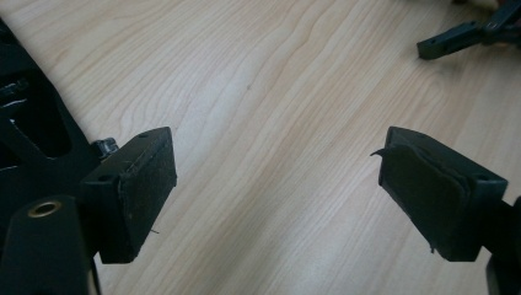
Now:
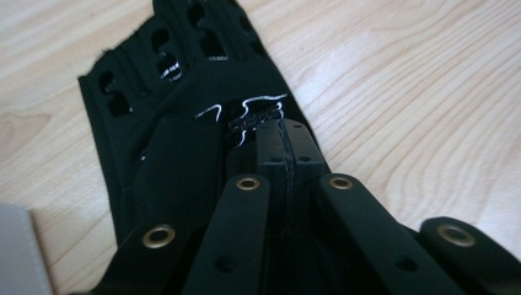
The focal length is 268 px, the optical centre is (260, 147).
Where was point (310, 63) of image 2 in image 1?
[66, 46]
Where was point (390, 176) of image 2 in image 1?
[124, 111]
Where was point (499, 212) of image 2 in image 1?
[192, 118]
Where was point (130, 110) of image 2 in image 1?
out of view
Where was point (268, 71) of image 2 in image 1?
[19, 54]
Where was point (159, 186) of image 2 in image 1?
out of view
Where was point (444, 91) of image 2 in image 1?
[163, 53]
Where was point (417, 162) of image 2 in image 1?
[143, 99]
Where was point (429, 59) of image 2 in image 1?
[154, 34]
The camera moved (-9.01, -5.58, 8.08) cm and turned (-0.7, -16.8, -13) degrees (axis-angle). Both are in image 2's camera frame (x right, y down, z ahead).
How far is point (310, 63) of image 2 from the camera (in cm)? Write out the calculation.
Same point in image 1: (66, 46)
Lens distortion: small
Corrected for the turn = (66, 46) rotated by (0.7, 16.8, 13) degrees = (189, 28)
Disparity in x = 189 - 310 = -121 px
Pixels from centre = 189 - 260 = -71 px
Depth = (focal length * move right - pixels from centre * move ahead) / disparity = (268 * (-9.01) - (-71) * 8.08) / (-121) = (-2414.68 - (-573.68)) / (-121) = -1841 / (-121) = 15.2 cm
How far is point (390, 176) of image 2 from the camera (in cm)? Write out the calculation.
Same point in image 1: (124, 111)
Lens distortion: small
Corrected for the turn = (124, 111) rotated by (0.7, 16.8, 13) degrees = (222, 92)
Disparity in x = 222 - 390 = -168 px
Pixels from centre = 222 - 260 = -38 px
Depth = (focal length * move right - pixels from centre * move ahead) / disparity = (268 * (-9.01) - (-38) * 8.08) / (-168) = (-2414.68 - (-307.04)) / (-168) = -2107.64 / (-168) = 12.5 cm
